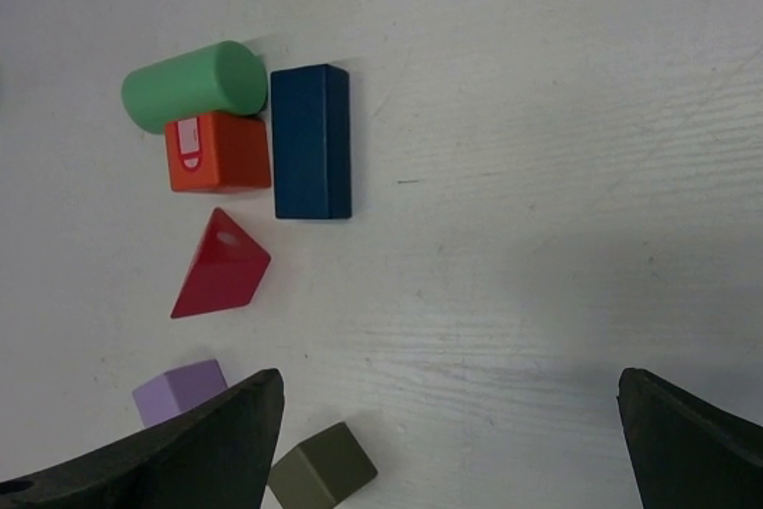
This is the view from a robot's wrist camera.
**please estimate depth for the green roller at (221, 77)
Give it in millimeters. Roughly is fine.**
218 mm

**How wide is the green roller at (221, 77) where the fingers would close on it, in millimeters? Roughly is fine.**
24 mm

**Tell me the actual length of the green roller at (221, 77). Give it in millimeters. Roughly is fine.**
63 mm

